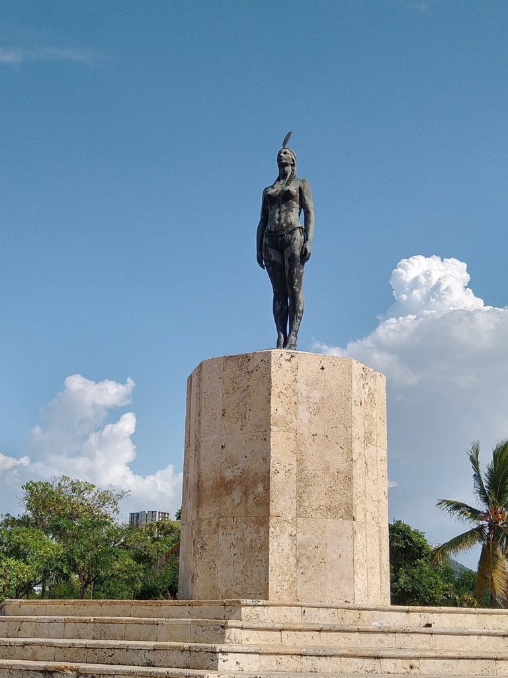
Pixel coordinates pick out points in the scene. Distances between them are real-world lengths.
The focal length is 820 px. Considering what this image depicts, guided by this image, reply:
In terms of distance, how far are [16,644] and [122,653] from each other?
188cm

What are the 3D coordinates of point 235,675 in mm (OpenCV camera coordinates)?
(-191, 3410, 8328)

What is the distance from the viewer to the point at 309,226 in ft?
44.1

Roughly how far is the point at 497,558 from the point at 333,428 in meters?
16.5

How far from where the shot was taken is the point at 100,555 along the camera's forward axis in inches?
1147

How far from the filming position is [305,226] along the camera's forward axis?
13.5 m

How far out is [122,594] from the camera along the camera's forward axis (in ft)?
102

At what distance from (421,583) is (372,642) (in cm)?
2581

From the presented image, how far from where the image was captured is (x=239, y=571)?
11320mm

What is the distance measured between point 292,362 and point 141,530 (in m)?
30.5

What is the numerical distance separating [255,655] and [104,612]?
2.81 metres

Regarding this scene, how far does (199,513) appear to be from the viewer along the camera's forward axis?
39.5 feet

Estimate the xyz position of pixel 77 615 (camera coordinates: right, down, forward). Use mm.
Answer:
(-2409, 3774, 11227)

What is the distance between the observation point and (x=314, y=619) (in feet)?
33.9

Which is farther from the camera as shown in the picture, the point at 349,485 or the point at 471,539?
the point at 471,539

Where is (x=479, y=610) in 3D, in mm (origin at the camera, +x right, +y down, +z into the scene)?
(2994, 3610, 10922)

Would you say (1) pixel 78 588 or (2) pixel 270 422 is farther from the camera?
(1) pixel 78 588

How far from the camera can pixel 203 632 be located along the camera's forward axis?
9383mm

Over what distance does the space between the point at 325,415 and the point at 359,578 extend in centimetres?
233

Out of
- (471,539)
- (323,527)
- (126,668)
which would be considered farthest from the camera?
(471,539)

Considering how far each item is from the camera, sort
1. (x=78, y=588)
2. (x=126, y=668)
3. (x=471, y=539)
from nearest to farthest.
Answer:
(x=126, y=668)
(x=471, y=539)
(x=78, y=588)

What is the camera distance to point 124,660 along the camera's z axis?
933 cm

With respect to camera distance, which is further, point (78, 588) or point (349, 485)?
point (78, 588)
